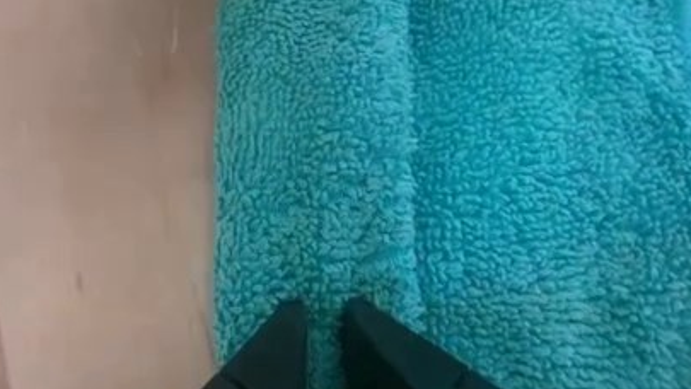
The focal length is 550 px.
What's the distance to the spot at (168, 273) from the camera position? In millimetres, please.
roughly 118 mm
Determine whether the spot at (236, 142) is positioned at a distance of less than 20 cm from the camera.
yes
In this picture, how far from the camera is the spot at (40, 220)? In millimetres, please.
roughly 119 mm
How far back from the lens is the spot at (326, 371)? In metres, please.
roughly 0.106 m
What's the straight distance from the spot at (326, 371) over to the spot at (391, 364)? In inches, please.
roughly 1.3 in
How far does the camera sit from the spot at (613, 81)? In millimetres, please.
roughly 140 mm
